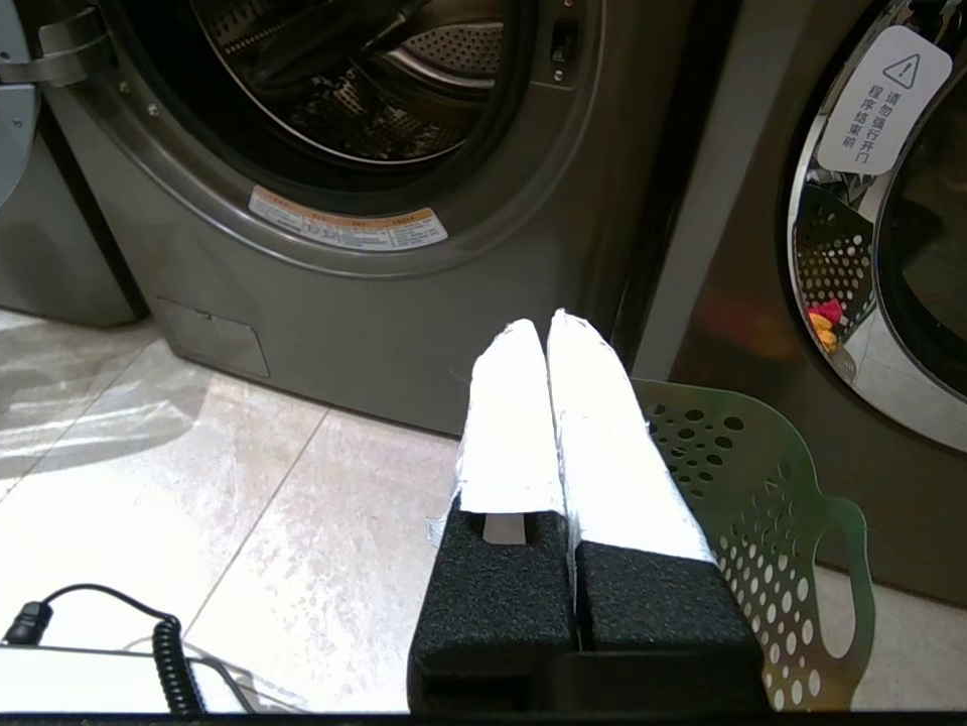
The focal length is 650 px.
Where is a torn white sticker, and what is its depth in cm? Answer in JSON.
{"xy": [906, 67], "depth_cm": 42.0}
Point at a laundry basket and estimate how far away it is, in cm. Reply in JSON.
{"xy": [735, 455], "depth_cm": 68.0}
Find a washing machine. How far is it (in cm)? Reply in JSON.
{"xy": [896, 283], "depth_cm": 52.9}
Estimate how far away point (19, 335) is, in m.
1.086
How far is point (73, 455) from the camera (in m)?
0.940
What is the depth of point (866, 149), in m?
0.461
